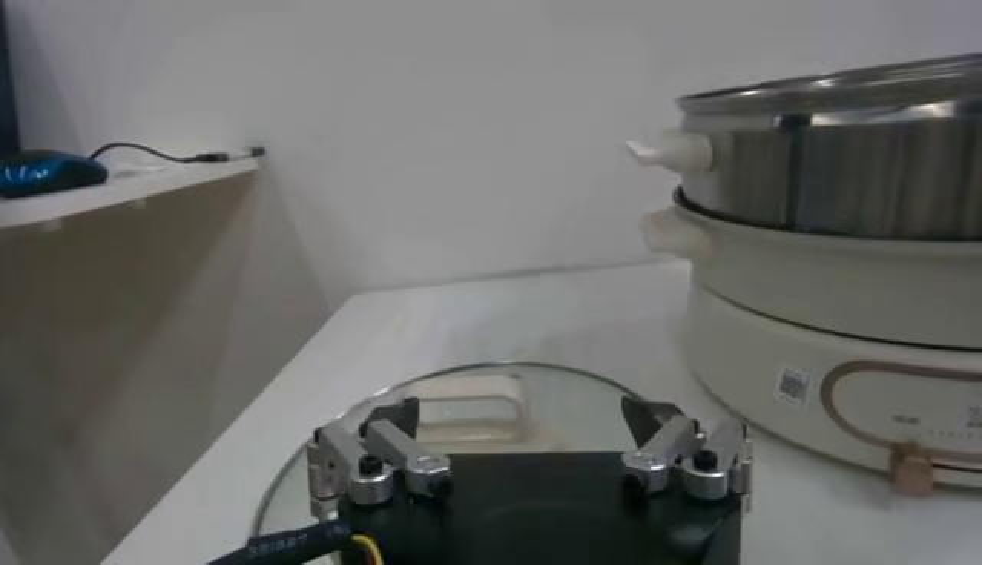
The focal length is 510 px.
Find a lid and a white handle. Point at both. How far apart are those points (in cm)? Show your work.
Lid: pixel (936, 79), depth ≈ 21.2 cm
White handle: pixel (672, 235), depth ≈ 35.1 cm
Difference in the image plane ≈ 8.2 cm
Depth difference = 35.1 - 21.2 = 13.9 cm
Straight-line distance = √(difference in the image plane² + depth difference²) = √(8.2² + 13.9²) = 16.1 cm
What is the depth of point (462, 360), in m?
0.496
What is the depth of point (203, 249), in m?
0.735
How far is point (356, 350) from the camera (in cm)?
54.9
